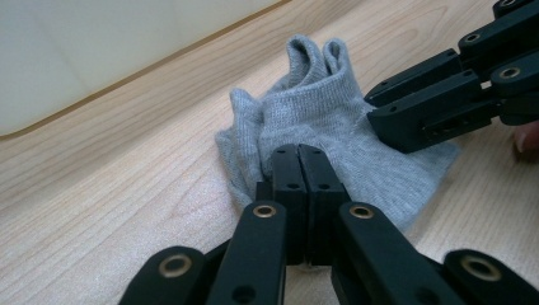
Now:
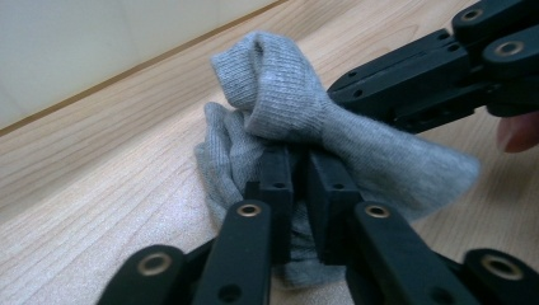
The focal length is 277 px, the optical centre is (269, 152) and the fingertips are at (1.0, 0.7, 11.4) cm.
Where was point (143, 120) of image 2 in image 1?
[187, 97]
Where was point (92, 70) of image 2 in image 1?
[143, 53]
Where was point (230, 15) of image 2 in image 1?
[262, 4]
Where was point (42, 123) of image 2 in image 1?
[102, 101]
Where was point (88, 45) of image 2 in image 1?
[141, 30]
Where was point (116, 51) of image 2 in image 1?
[163, 36]
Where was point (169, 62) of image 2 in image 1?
[208, 47]
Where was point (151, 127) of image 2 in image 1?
[195, 104]
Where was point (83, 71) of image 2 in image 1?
[136, 54]
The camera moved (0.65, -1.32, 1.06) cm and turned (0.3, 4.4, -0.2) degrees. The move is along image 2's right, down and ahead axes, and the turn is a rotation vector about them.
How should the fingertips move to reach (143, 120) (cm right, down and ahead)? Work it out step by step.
Same point in image 1: (187, 97)
Lens distortion: small
Corrected for the turn = (187, 97) rotated by (-0.3, -4.4, 0.2) degrees = (164, 97)
Parallax in y = 97 - 120 = -23 px
Pixels from centre = 97 - 152 = -55 px
Depth = (focal length * move down - pixels from centre * move ahead) / parallax = (277 * (-1.32) - (-55) * 1.06) / (-23) = (-365.64 - (-58.3)) / (-23) = -307.34 / (-23) = 13.4 cm
Right of the camera = (x - centre x) * depth / focal length = (143 - 269) * 13.4 / 277 = -6.1 cm
Down from the camera = (y - centre y) * depth / focal length = (120 - 152) * 13.4 / 277 = -1.5 cm
Offset = (right, down, depth) - fingertips = (-6.1, -1.5, 13.4) - (1.0, 0.7, 11.4) = (-7.1, -2.2, 2.0) cm
Between the fingers? no
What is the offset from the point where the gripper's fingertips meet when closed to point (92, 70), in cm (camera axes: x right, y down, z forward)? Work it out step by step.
Same point in image 1: (143, 53)
Lens distortion: small
Corrected for the turn = (143, 53) rotated by (-0.3, -4.4, 0.2) degrees = (117, 50)
Parallax in x = 117 - 92 = 25 px
Pixels from centre = 117 - 269 = -152 px
Depth = (focal length * move right - pixels from centre * move ahead) / parallax = (277 * 0.65 - (-152) * 1.06) / 25 = (180.05 - (-161.12)) / 25 = 341.17 / 25 = 13.6 cm
Right of the camera = (x - centre x) * depth / focal length = (92 - 269) * 13.6 / 277 = -8.7 cm
Down from the camera = (y - centre y) * depth / focal length = (70 - 152) * 13.6 / 277 = -4.0 cm
Offset = (right, down, depth) - fingertips = (-8.7, -4.0, 13.6) - (1.0, 0.7, 11.4) = (-9.7, -4.7, 2.2) cm
Between the fingers? no
